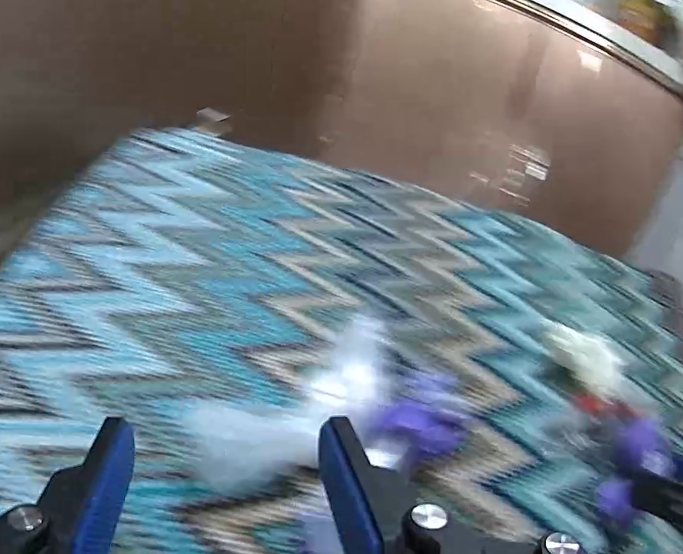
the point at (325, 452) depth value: 11 cm.
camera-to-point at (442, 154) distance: 120 cm.
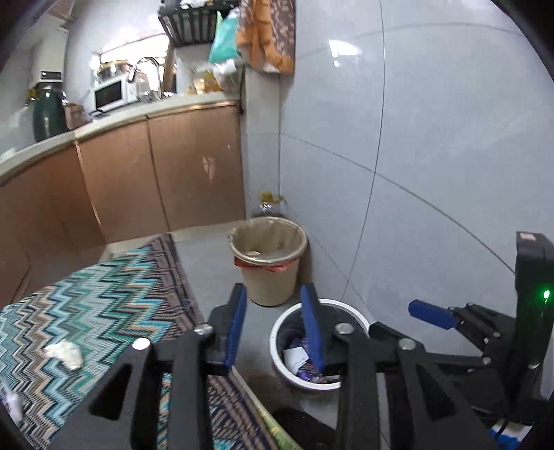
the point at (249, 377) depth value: 58 cm.
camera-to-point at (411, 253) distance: 32 cm.
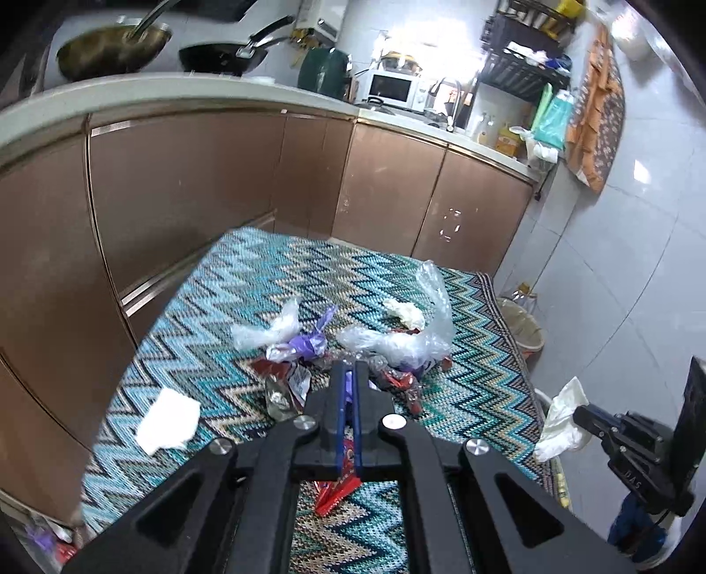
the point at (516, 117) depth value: 120 cm.
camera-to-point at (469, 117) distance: 133 cm.
